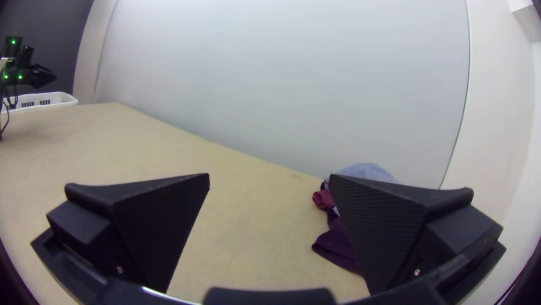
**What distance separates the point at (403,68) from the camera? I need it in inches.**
Its depth is about 20.1 in.

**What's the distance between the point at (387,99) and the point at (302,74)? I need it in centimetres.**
Roughly 29.1 cm in a straight line.

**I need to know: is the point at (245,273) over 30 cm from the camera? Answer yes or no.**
no

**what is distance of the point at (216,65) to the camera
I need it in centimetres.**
Looks like 63.3 cm.

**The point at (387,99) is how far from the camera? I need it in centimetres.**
Somewhere near 53.9 cm.

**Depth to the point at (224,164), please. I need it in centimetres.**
Its depth is about 48.0 cm.

